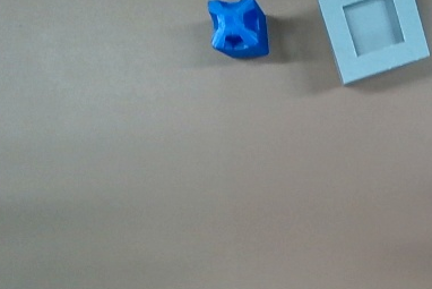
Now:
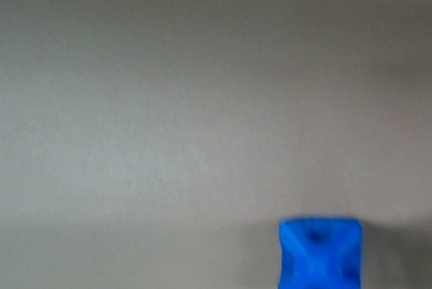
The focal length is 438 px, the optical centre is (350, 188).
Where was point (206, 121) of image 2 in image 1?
out of view
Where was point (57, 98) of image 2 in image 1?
out of view
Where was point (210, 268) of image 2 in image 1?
[174, 55]
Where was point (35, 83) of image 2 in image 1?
out of view
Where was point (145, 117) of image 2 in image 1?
out of view
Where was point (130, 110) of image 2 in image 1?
out of view
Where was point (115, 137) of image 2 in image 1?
out of view
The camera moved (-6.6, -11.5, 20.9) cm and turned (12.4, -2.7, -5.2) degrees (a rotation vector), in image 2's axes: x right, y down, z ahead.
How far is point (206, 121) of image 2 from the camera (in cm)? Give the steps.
In image 1: out of view, so can't triangulate
Depth by eye ≈ 31.6 cm
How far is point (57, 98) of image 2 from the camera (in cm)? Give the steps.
In image 1: out of view, so can't triangulate
Depth by eye ≈ 31.6 cm
